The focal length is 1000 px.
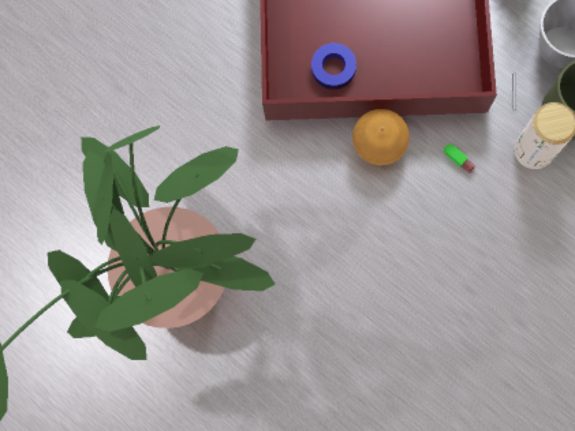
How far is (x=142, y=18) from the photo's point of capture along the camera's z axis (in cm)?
138.4

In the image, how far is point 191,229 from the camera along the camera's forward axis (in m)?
1.19

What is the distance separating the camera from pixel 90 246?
1.32m

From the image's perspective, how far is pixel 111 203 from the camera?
947mm

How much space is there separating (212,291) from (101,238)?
0.849 feet

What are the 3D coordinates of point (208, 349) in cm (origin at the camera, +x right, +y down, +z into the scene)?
(-10.2, 17.2, 129.2)

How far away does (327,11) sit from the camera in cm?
137.3

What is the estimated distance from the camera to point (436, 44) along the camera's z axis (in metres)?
1.36

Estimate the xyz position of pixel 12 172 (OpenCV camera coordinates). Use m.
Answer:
(-0.372, -0.058, 1.347)

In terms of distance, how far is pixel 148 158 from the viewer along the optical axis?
4.410ft

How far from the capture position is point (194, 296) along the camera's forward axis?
3.855 ft

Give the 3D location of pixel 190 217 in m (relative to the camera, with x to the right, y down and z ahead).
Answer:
(-0.116, 0.002, 1.193)

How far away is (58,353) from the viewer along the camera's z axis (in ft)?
4.26
